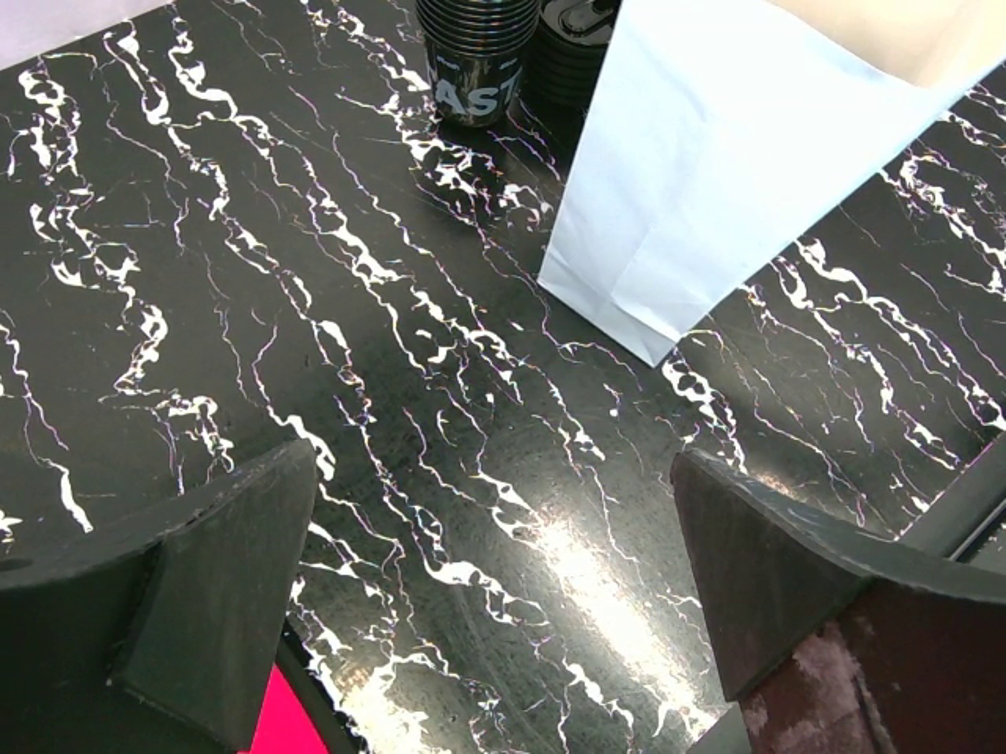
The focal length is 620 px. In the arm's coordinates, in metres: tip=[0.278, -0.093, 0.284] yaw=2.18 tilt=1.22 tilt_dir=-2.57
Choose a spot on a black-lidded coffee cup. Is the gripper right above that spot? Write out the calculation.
Black-lidded coffee cup: pixel (477, 38)
Spot straight below the gripper: (461, 555)
Offset right in the picture ≈ -0.003 m
Offset up in the picture ≈ 0.324 m
Picture right, in the arm's axes = (cos(yaw), sin(yaw)) = (cos(2.18), sin(2.18)) = (-0.572, 0.820)
Picture up, in the arm's axes = (-sin(yaw), cos(yaw)) = (-0.820, -0.572)
Move = offset right × picture right + offset up × picture up = -0.003 × (-0.572, 0.820) + 0.324 × (-0.820, -0.572) = (-0.264, -0.188) m
New position = tip + move = (0.278, -0.093) + (-0.264, -0.188) = (0.014, -0.281) m
Length of the move = √((-0.264)² + (-0.188)²) = 0.324 m
Lined up (within 0.02 m)? 0.324 ≥ 0.02, so no
